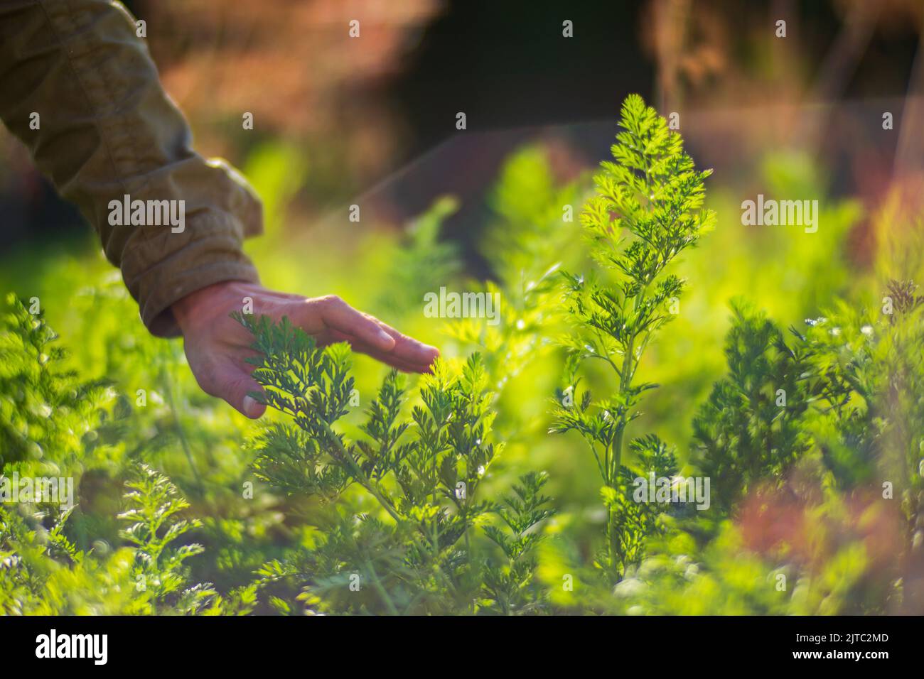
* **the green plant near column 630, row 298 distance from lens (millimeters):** 910
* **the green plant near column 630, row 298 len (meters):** 0.340
